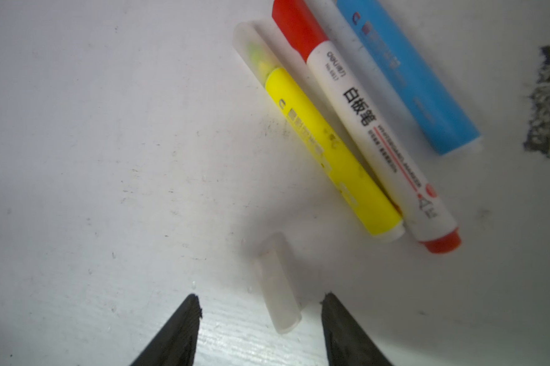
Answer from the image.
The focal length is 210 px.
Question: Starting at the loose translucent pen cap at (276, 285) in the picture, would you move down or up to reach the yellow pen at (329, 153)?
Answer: up

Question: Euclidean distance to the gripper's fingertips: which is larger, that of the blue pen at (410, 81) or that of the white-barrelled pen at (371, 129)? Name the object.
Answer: blue pen

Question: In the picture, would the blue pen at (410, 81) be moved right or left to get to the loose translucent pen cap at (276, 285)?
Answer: left

